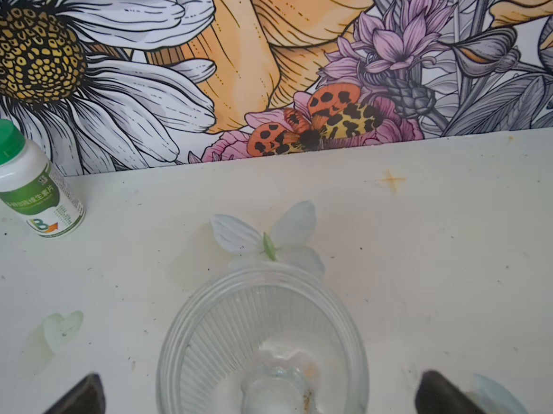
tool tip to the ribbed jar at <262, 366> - 6.1 in.
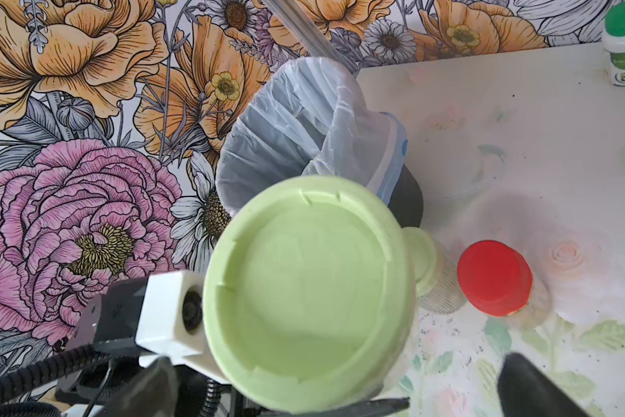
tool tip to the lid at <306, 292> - 1.1 in.
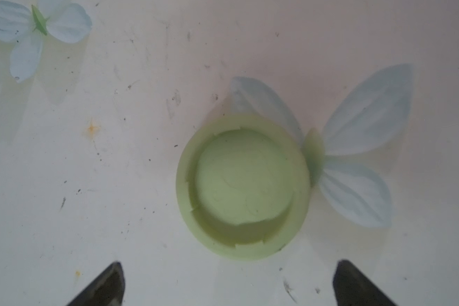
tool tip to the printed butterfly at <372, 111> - 4.5 in.
